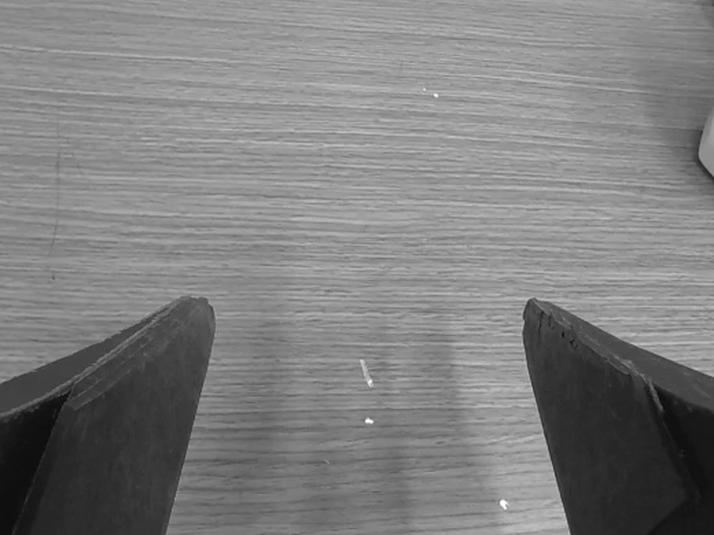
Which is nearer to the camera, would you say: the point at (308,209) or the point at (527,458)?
the point at (527,458)
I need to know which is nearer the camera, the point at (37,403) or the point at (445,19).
the point at (37,403)
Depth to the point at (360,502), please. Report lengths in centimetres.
18.6 centimetres
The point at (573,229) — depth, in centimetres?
24.0 centimetres
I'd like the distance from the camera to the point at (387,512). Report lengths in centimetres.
18.5 centimetres
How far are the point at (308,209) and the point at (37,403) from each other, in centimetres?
16.0 centimetres
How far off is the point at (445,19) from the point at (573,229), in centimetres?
13.9 centimetres
